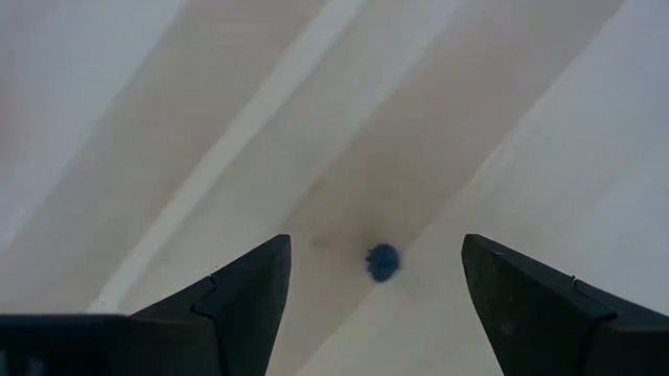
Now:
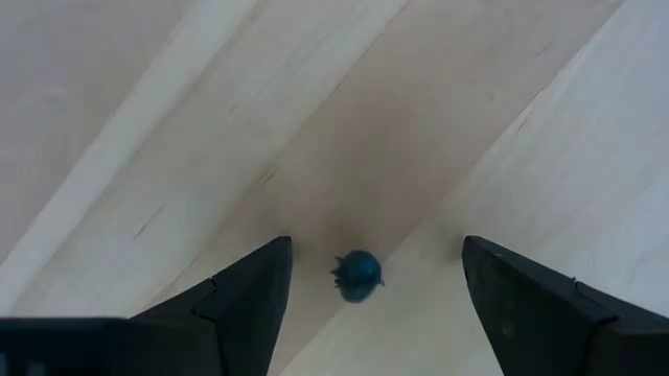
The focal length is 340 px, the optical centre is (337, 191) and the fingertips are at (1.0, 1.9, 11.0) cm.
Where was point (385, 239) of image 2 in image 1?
[403, 235]
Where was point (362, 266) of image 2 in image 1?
[385, 256]
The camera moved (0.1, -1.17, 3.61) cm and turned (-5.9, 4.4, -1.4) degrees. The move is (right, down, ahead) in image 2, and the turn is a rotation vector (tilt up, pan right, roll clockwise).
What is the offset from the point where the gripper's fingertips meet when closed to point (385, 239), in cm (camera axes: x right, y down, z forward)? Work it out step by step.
Same point in image 1: (403, 235)
Lens distortion: small
Without the rotation = (403, 235) rotated by (5.9, -4.4, 1.4) degrees = (375, 201)
Parallax in y = 201 - 239 = -38 px
Pixels from centre = 201 - 191 = 10 px
Depth = (focal length * move down - pixels from centre * move ahead) / parallax = (340 * (-1.17) - 10 * 3.61) / (-38) = (-397.8 - 36.1) / (-38) = -433.9 / (-38) = 11.4 cm
Right of the camera = (x - centre x) * depth / focal length = (385 - 337) * 11.4 / 340 = 1.6 cm
Down from the camera = (y - centre y) * depth / focal length = (239 - 191) * 11.4 / 340 = 1.6 cm
From the fingertips = (right, down, depth) - fingertips = (1.6, 1.6, 11.4) - (1.0, 1.9, 11.0) = (0.6, -0.3, 0.4) cm
Between the fingers? maybe
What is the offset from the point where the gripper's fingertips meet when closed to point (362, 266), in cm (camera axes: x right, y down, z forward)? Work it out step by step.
Same point in image 1: (385, 256)
Lens distortion: small
Without the rotation = (385, 256) rotated by (5.9, -4.4, 1.4) degrees = (357, 221)
Parallax in y = 221 - 266 = -45 px
Pixels from centre = 221 - 191 = 30 px
Depth = (focal length * move down - pixels from centre * move ahead) / parallax = (340 * (-1.17) - 30 * 3.61) / (-45) = (-397.8 - 108.3) / (-45) = -506.1 / (-45) = 11.2 cm
Right of the camera = (x - centre x) * depth / focal length = (362 - 337) * 11.2 / 340 = 0.8 cm
Down from the camera = (y - centre y) * depth / focal length = (266 - 191) * 11.2 / 340 = 2.5 cm
From the fingertips = (right, down, depth) - fingertips = (0.8, 2.5, 11.2) - (1.0, 1.9, 11.0) = (-0.2, 0.6, 0.2) cm
Between the fingers? yes
